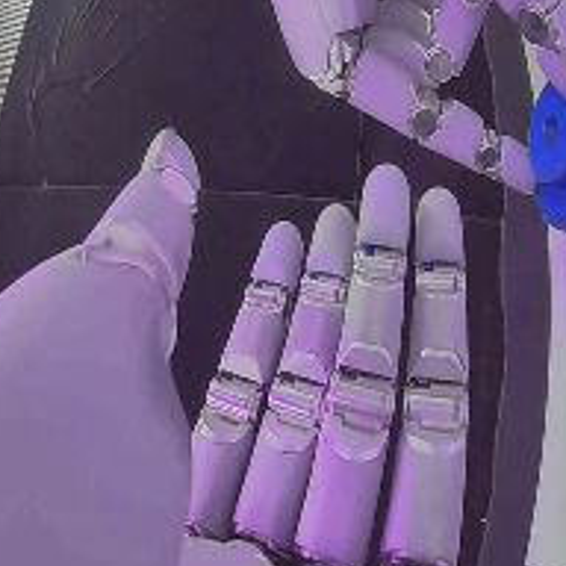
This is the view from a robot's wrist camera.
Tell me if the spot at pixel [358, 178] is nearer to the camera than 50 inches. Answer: yep
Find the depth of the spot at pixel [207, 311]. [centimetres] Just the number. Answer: 75.0
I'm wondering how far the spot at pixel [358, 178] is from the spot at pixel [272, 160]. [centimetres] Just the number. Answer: 17.0
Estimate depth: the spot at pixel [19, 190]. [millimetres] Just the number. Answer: 938
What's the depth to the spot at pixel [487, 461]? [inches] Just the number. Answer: 23.7
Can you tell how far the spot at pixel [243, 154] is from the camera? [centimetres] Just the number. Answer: 81.9
